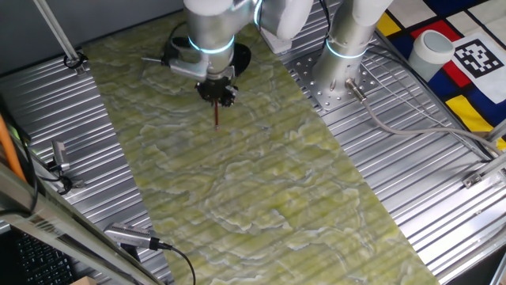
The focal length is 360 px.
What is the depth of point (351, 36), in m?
1.005
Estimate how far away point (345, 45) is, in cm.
104.0
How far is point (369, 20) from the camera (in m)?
0.953
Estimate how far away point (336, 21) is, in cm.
101.2
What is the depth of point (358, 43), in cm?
102.9
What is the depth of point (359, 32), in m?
0.987
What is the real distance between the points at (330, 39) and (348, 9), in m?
0.137
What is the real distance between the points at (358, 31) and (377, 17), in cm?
5.7
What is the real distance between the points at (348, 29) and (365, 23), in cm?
4.9
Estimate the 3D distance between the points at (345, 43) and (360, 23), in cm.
8.7
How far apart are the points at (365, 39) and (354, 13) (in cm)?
11.0
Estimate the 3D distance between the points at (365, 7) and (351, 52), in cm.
17.7
